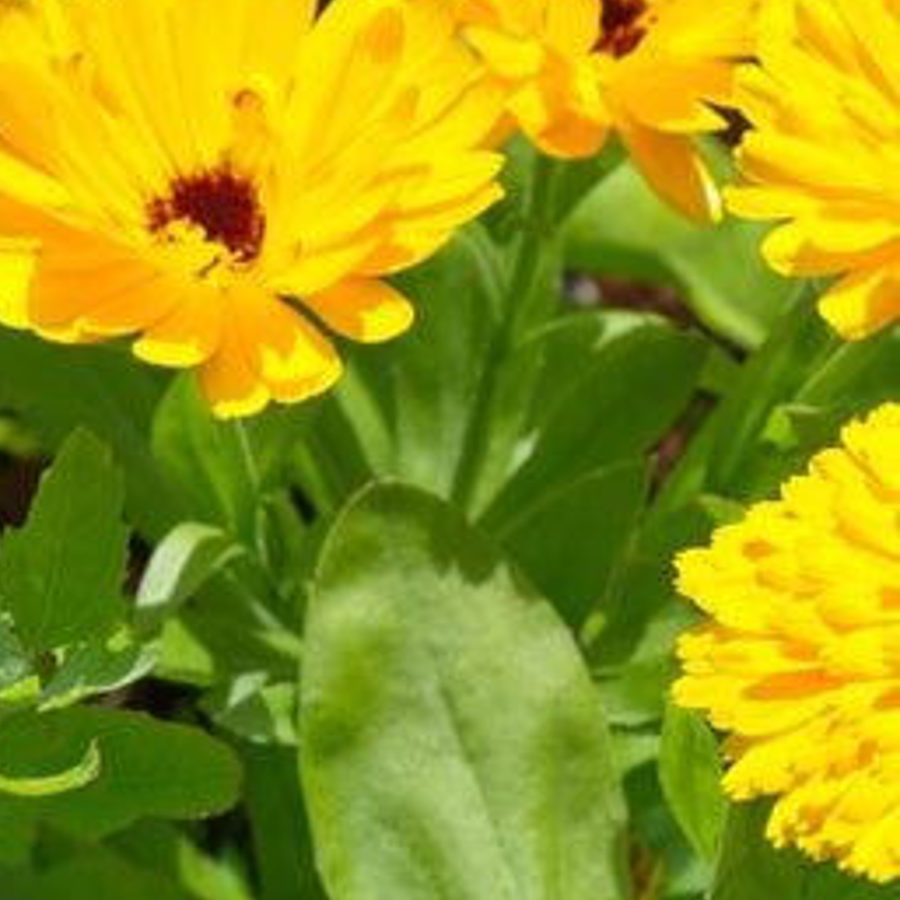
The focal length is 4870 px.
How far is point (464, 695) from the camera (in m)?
0.489
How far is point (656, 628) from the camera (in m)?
0.514
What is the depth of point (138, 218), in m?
0.450
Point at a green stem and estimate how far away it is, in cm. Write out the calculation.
Location: (513, 316)
Endpoints: (460, 506), (555, 159)
Size in pixels = √((555 - 460)² + (506 - 159)²) = 360 px
Real size ≈ 3.7 cm
Depth = focal length · real size / size in pixels = 4870 · 3.7 / 360 = 50.1 cm
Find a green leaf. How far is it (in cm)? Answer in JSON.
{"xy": [464, 786], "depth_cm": 49.0}
